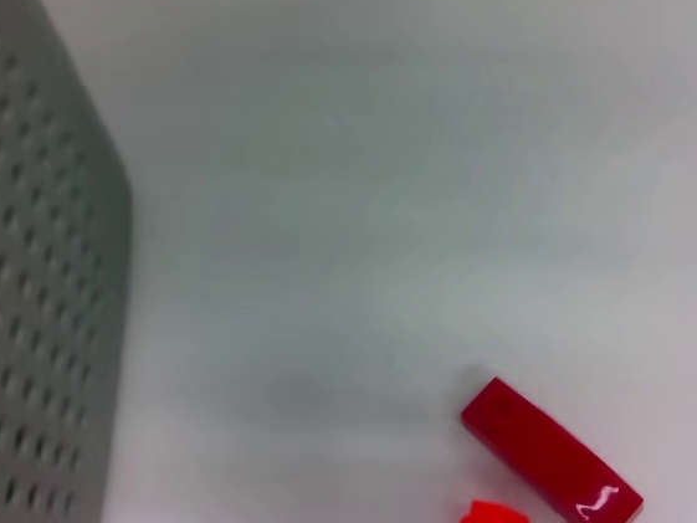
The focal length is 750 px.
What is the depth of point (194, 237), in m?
0.250
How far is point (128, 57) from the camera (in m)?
0.285
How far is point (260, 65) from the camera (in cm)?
27.7
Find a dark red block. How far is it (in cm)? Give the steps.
Position in the image: (585, 491)
Edge pixels: (530, 483), (572, 435)
Span in the image = √((572 - 530)² + (483 - 435)²) = 64 px
True span ≈ 1.7 cm
Distance = focal length × true span / span in the image = 750 × 1.7 / 64 = 19.9 cm
